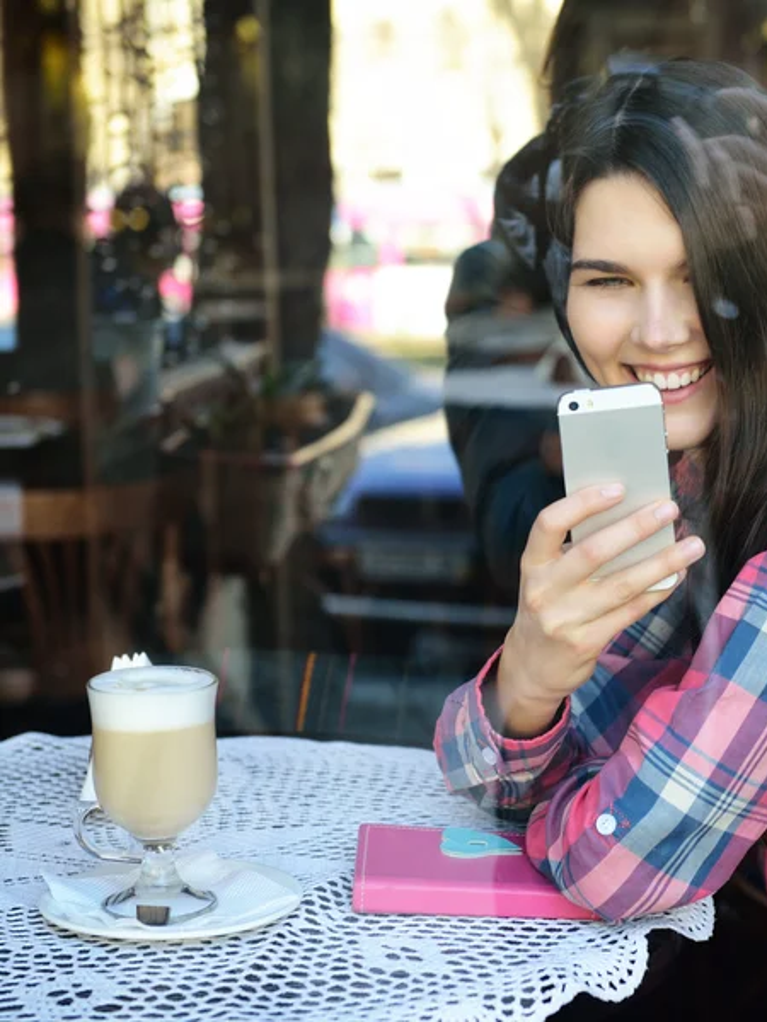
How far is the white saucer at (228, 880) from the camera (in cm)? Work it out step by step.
Edges: (45, 919), (299, 885)
True size ≈ 16.9 cm
Apparent size = √((299 − 45)² + (919 − 885)²) = 256 px
Focal length ≈ 1390 px
Depth = focal length × true size / apparent size = 1390 × 16.9 / 256 = 91.8 cm
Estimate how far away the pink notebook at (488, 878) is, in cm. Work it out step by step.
Edges: (352, 906), (594, 916)
True size ≈ 17.3 cm
Apparent size = √((594 − 352)² + (916 − 906)²) = 242 px
Depth = focal length × true size / apparent size = 1390 × 17.3 / 242 = 99.4 cm
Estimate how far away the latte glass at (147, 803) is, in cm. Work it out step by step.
Edges: (149, 664), (149, 924)
True size ≈ 18.2 cm
Apparent size = 924 − 664 = 260 px
Depth = focal length × true size / apparent size = 1390 × 18.2 / 260 = 97.3 cm
